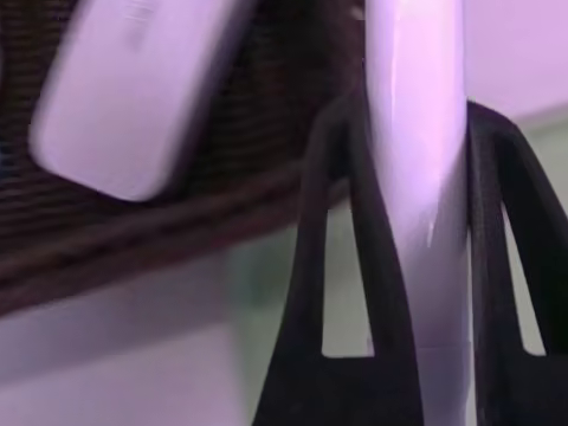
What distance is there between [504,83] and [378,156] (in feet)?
0.697

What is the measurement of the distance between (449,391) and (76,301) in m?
0.261

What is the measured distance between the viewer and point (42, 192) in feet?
1.148

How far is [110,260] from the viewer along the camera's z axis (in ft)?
0.759

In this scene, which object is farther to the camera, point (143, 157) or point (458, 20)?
point (143, 157)

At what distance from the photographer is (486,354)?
8.2 centimetres

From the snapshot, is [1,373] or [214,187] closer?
[214,187]

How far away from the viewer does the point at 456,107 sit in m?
0.110

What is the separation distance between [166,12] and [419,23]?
0.209 metres

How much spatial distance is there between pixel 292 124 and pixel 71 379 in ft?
0.471

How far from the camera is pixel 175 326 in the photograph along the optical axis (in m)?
0.331

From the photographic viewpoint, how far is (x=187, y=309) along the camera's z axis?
1.085ft

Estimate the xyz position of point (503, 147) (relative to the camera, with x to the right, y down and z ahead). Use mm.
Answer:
(32, -10, 108)

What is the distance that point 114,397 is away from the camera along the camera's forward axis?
334 mm

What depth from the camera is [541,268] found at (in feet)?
0.307

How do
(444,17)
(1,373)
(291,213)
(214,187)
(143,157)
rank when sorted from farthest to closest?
(1,373)
(214,187)
(143,157)
(291,213)
(444,17)

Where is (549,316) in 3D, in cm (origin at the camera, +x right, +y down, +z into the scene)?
(3.2, 1.2, 9.0)

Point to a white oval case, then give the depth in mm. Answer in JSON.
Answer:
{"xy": [149, 37], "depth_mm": 302}
